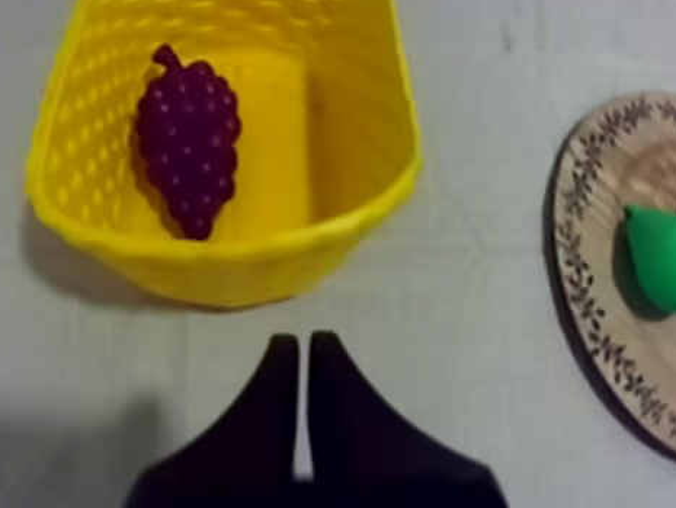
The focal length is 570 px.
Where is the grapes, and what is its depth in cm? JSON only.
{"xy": [188, 136], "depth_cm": 33.6}
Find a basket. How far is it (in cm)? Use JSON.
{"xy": [237, 274], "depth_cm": 25.8}
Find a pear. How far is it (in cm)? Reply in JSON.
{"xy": [673, 256], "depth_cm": 29.8}
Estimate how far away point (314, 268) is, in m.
0.28
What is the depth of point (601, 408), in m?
0.31
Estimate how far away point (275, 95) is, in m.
0.41
